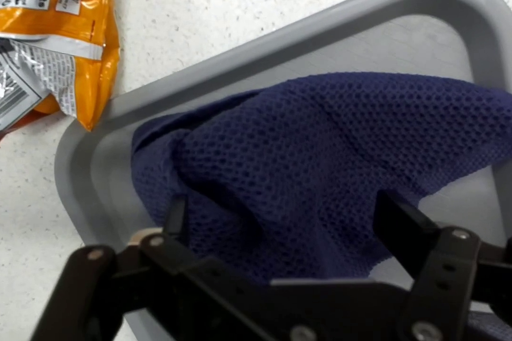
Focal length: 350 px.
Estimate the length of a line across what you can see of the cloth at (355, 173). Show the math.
Physical size ≈ 21.7 cm
Edge pixels: (132, 183), (479, 169)
Size in the image = √((479 − 132)² + (183 − 169)²) = 347 px
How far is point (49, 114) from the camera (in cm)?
22.7
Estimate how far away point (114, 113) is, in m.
0.23
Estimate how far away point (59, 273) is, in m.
0.29
